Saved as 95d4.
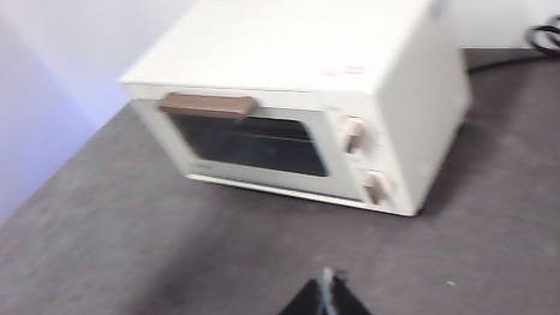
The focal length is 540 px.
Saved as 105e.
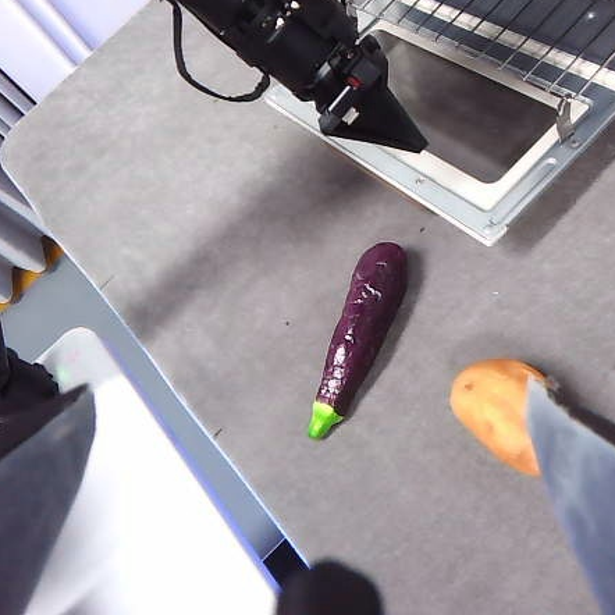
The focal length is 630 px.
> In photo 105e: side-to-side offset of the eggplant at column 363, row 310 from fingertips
3.5 cm right
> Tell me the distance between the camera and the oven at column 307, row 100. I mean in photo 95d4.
~53.3 cm
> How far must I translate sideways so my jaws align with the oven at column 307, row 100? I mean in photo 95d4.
1.9 cm left
